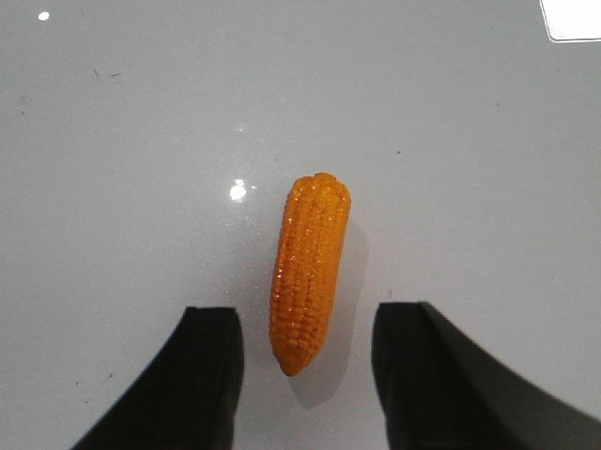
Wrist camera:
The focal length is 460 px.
Prompt: How long do you think the corn at column 317, row 205 is?
Response: 0.137m

Prompt: How far should the jaws open to grab the corn at column 317, row 205?
Response: 0.041m

